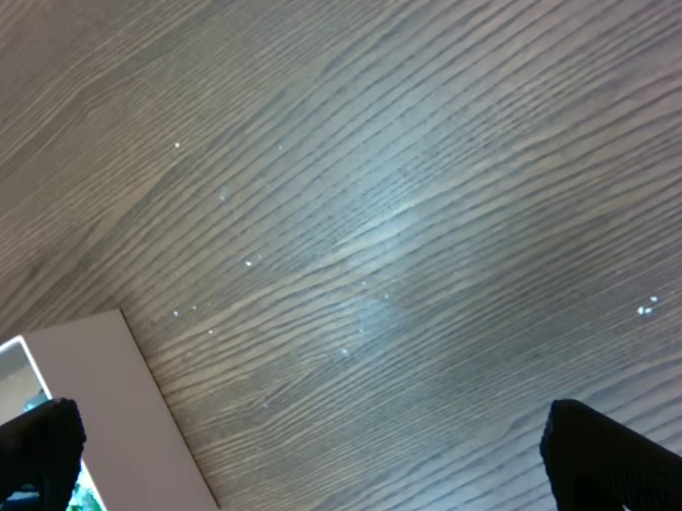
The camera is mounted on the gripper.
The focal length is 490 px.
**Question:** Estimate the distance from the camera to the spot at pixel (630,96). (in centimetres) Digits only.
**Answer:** 31.5

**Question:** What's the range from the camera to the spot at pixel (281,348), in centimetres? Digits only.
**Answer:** 37.2

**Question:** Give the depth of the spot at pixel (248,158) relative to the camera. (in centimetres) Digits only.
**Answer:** 36.7

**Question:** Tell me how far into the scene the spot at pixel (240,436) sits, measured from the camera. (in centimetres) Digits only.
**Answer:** 38.4

